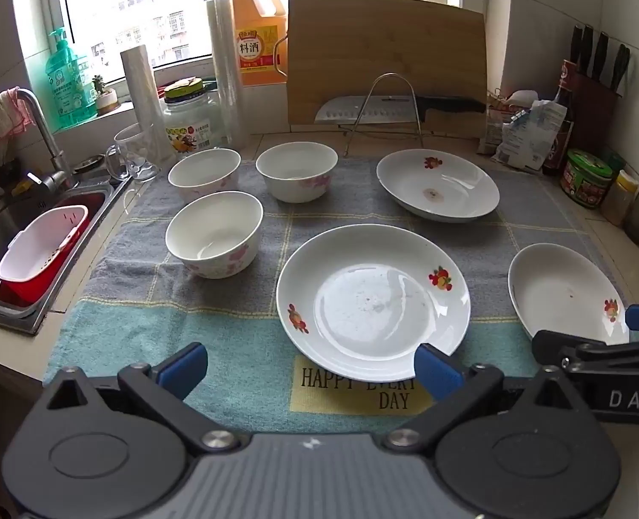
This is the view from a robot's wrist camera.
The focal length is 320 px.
distance camera to the cloth @ x=179, y=325: 292 mm
distance camera to the spot at pixel x=516, y=483: 39 mm
distance camera to the spot at pixel x=200, y=112: 486 mm
